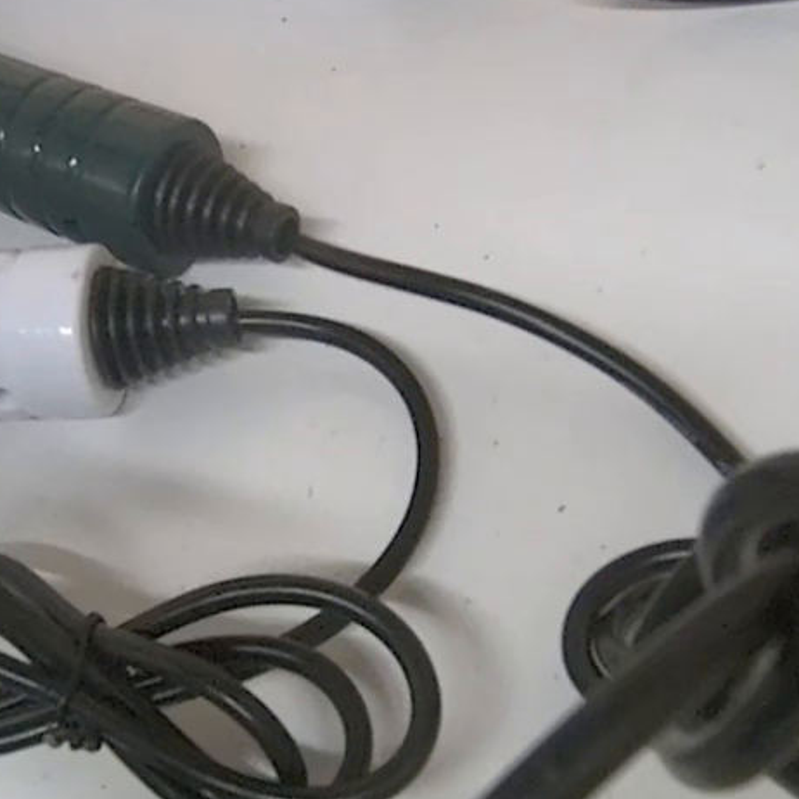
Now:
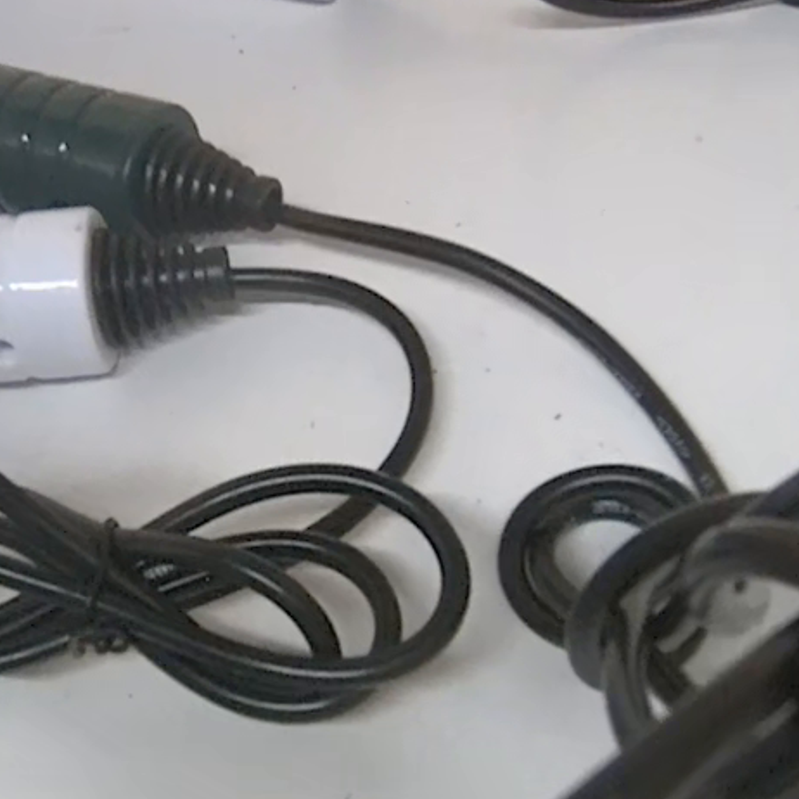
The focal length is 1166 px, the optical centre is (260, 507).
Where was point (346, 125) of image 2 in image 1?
[392, 108]
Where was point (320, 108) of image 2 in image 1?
[363, 91]
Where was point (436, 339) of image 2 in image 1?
[444, 403]
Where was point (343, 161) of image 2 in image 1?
[385, 151]
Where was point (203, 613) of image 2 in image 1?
[177, 714]
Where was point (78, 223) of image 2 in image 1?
[77, 268]
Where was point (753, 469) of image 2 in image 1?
hidden
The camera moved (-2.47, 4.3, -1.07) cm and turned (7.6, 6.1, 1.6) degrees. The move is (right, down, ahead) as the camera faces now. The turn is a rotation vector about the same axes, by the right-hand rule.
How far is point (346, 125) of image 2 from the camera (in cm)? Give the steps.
Same point in image 1: (392, 108)
Lens distortion: small, but non-square pixels can throw off triangulation
Estimated depth: about 30.3 cm
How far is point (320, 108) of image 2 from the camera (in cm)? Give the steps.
Same point in image 1: (363, 91)
Lens distortion: small, but non-square pixels can throw off triangulation
Estimated depth: about 31.2 cm
